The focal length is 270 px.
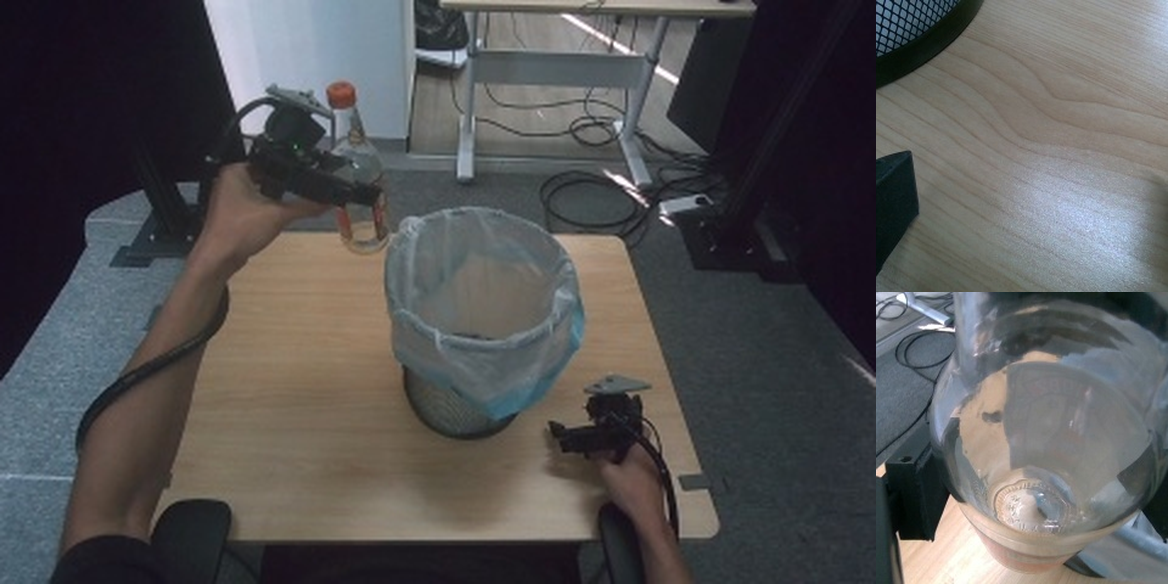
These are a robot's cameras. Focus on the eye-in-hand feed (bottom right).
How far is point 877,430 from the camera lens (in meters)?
1.296

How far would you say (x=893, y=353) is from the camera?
1.615 m

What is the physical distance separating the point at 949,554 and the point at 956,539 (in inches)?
0.93

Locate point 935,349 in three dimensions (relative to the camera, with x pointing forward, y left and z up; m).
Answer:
(1.636, 0.540, 0.548)

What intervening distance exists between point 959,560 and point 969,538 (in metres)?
0.035

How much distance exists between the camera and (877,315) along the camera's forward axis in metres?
1.821

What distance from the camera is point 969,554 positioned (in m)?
0.412

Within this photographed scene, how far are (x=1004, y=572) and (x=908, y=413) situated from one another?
3.807 ft

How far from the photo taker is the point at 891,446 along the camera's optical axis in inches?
49.04

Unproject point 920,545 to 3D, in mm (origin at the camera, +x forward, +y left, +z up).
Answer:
(418, 161, -171)

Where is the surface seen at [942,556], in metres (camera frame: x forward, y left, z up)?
(0.409, 0.124, -0.185)

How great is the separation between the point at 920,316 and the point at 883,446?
1051 mm

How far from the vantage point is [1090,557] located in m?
0.250

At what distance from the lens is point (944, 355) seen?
160.9cm

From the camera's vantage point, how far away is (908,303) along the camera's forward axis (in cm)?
187.7

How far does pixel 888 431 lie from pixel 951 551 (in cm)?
105.6

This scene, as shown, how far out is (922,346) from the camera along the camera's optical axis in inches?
65.10
